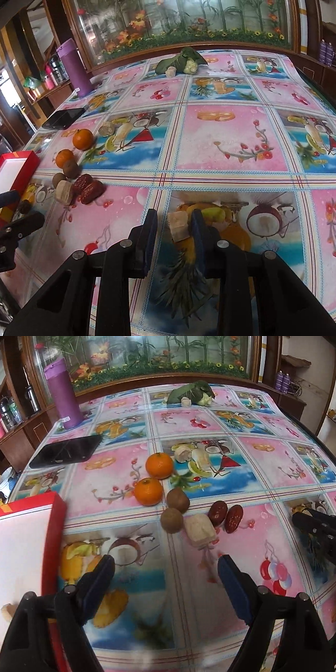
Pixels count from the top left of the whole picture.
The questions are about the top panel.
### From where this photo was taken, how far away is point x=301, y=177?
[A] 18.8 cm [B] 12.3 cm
B

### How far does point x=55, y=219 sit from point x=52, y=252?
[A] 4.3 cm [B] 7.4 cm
A

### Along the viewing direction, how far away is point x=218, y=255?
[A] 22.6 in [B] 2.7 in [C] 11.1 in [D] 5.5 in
B

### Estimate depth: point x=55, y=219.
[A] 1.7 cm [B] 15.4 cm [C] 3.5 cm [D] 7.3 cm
B

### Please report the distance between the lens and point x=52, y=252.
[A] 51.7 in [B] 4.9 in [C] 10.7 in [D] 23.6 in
B

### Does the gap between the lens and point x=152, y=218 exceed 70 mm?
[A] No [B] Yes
B

